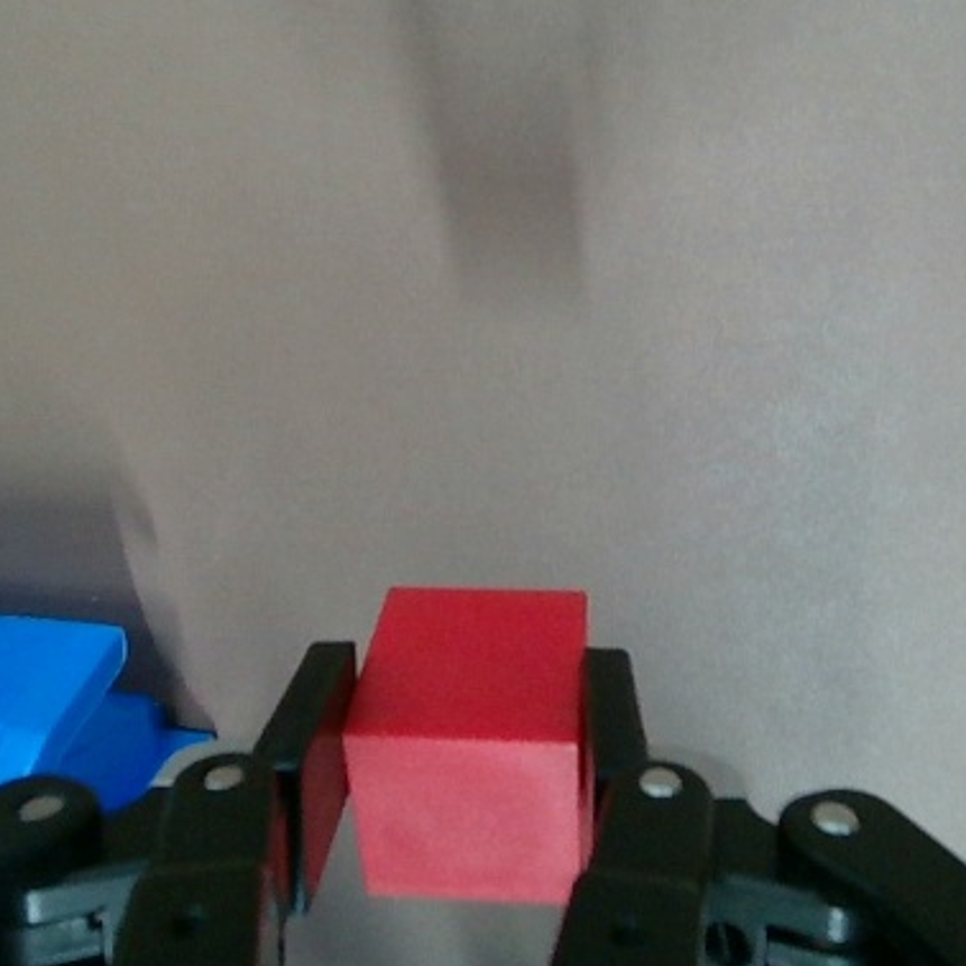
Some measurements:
Planning a pinch grasp on the red cube at pixel (468, 742): how wide is it? 3.3 cm
